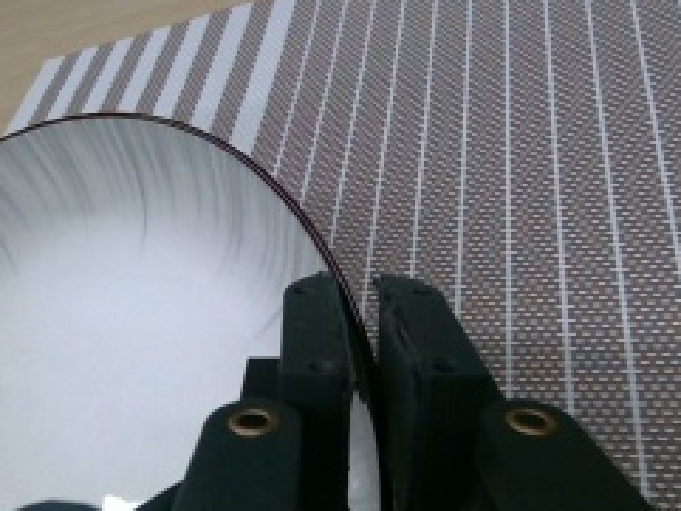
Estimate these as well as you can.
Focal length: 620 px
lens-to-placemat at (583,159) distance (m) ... 0.17
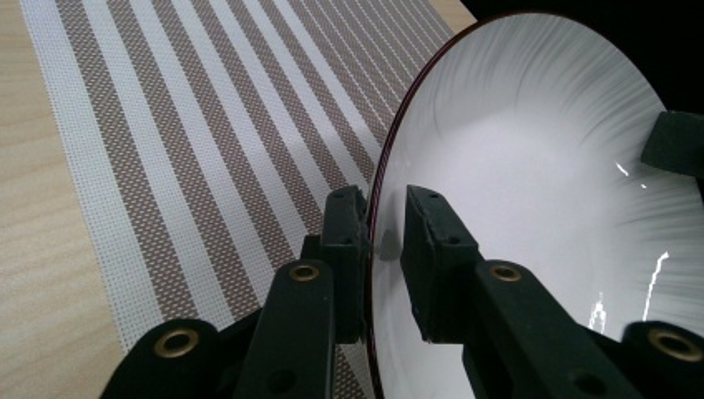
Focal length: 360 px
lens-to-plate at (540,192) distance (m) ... 0.17
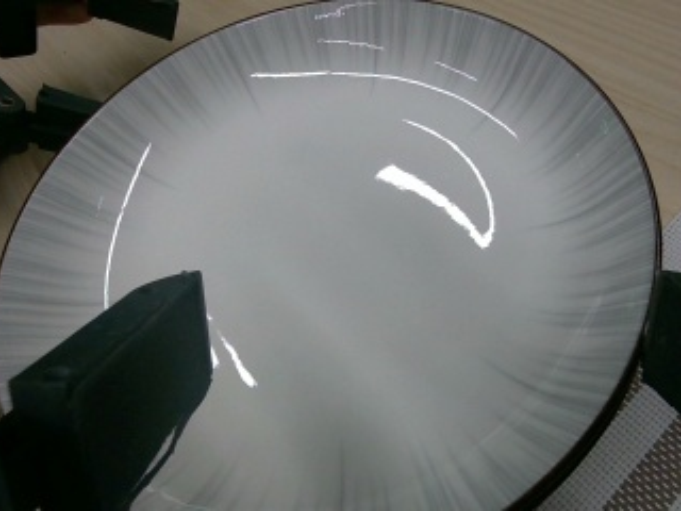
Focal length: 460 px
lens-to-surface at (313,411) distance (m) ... 0.15
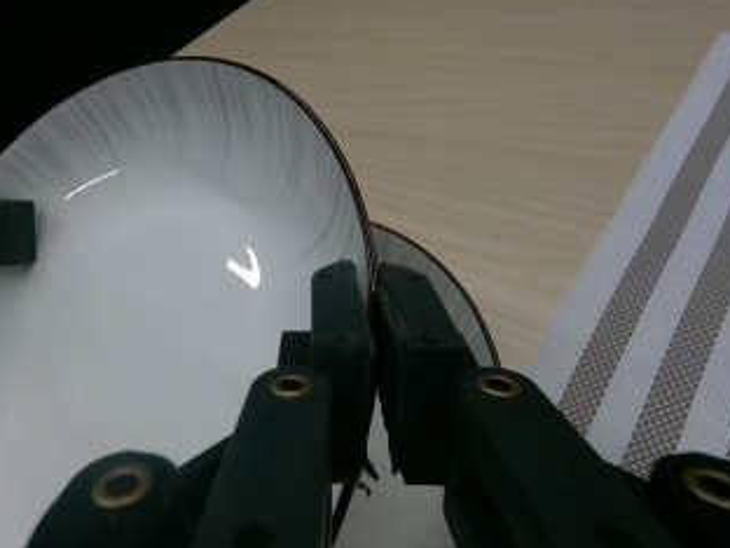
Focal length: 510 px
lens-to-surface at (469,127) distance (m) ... 0.30
